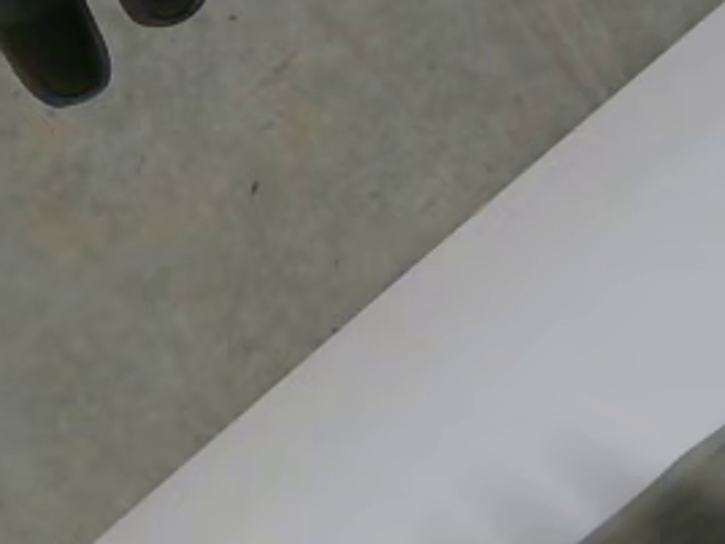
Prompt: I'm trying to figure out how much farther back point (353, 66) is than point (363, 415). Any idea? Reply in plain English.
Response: The range offset of point (353, 66) beyond point (363, 415) is 4.3 in.

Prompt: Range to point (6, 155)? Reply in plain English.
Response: Seen from the camera, point (6, 155) lies at a depth of 24.5 in.

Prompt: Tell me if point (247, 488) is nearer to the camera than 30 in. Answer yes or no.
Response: Yes.

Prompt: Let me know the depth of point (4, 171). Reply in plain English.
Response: The estimated depth of point (4, 171) from the camera is 24.5 in.

